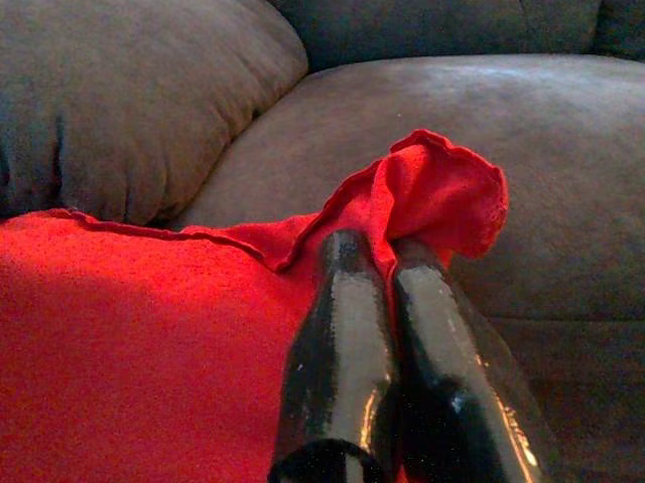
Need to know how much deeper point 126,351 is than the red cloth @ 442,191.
22 mm

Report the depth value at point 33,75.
217 mm

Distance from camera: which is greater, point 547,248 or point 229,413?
point 547,248

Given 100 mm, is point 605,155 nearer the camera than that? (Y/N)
N

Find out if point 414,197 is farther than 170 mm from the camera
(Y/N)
N

